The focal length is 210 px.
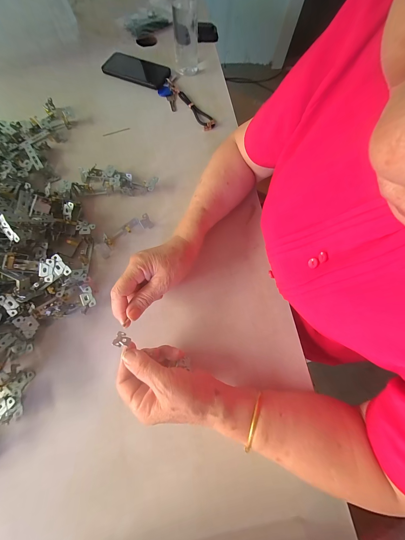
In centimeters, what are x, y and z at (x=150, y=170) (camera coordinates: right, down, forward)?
(-11.2, -22.1, 44.1)

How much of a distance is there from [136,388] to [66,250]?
0.27 meters

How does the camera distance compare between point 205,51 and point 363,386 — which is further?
point 205,51

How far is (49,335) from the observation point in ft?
1.11

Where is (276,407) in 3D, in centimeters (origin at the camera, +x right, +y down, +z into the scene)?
(9.3, 16.9, 27.7)

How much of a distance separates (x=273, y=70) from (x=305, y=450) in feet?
8.48

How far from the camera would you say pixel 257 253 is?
1.273 ft

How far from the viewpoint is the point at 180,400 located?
0.24 m

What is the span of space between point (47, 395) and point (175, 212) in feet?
1.15

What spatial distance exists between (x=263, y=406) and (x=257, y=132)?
1.228 feet

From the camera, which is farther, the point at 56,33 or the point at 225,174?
the point at 56,33

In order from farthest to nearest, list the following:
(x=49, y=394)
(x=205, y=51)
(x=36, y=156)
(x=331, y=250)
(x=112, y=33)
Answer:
(x=205, y=51), (x=112, y=33), (x=36, y=156), (x=49, y=394), (x=331, y=250)

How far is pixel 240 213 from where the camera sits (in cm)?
40.7

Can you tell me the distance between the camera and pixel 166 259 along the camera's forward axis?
287 mm

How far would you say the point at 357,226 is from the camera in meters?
0.19

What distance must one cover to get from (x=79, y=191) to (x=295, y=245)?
0.40 metres

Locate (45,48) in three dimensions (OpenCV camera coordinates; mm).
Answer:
(-380, -536, 465)

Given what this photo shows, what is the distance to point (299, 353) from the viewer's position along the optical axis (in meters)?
0.35

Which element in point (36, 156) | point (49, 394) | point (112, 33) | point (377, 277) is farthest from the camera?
point (112, 33)

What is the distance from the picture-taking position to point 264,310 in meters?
0.36

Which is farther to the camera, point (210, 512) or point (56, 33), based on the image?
point (56, 33)

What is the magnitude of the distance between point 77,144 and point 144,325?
42.4 centimetres

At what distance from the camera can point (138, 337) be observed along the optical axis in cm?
33.0
